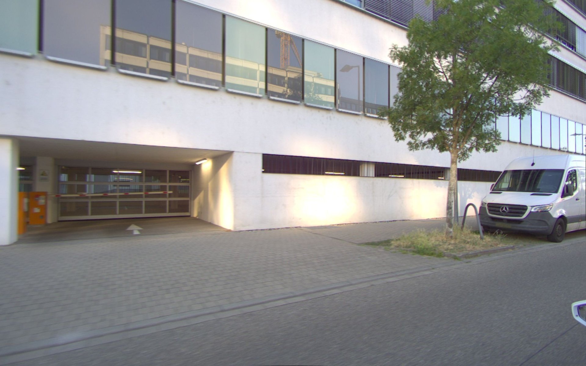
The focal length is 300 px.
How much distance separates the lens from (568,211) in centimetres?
899

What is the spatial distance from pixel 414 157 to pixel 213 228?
9.16 m

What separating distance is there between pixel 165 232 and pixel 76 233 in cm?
211

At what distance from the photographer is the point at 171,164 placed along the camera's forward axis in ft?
43.5

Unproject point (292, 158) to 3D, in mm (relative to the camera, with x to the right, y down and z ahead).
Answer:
(-89, -1028, 11844)

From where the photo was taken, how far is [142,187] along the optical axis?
502 inches

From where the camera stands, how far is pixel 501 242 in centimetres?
727

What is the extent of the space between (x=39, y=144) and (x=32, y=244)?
3.27 meters

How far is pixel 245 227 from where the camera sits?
30.1 ft

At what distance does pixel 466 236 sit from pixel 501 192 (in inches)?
116

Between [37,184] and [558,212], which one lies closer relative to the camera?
[558,212]

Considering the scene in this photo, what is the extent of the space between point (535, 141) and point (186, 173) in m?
21.1

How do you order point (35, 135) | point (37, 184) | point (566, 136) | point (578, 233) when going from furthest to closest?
point (566, 136) > point (37, 184) > point (578, 233) > point (35, 135)

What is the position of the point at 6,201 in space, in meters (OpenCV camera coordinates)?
(-6.34, 0.35, 6.59)

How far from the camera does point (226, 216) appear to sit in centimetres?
945

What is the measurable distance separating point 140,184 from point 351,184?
8744 millimetres

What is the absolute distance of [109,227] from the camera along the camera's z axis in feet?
29.0

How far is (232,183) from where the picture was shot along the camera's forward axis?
9.01 m

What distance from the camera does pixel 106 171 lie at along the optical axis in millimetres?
12125

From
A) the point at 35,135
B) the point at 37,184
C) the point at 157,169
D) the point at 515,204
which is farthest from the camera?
the point at 157,169

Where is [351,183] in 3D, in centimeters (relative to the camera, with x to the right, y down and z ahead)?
(215, -7, 1139)

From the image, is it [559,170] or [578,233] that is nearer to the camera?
[559,170]

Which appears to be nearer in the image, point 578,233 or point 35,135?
point 35,135
